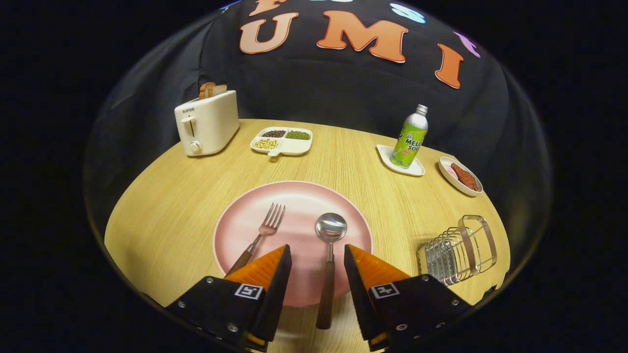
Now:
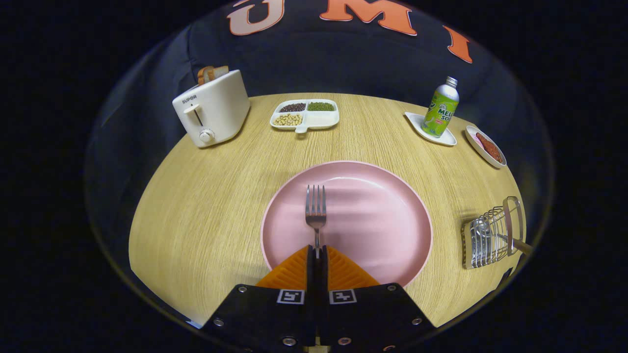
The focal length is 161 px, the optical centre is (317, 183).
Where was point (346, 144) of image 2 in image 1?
[310, 170]
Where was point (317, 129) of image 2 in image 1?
[288, 155]
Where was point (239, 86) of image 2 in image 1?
[232, 106]
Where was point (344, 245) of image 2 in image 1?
hidden
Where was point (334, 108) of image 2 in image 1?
[310, 137]
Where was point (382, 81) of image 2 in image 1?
[363, 115]
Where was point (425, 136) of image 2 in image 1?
[391, 166]
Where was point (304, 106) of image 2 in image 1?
[284, 133]
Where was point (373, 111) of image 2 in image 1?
[346, 142]
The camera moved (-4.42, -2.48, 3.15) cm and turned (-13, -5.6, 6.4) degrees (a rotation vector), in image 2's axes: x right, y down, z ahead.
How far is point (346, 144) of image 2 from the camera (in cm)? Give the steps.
Same point in image 1: (310, 170)
Lens distortion: too large to triangulate
Estimated depth ≈ 29.2 cm
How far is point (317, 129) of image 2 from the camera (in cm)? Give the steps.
Same point in image 1: (288, 155)
Lens distortion: too large to triangulate
Estimated depth ≈ 32.7 cm
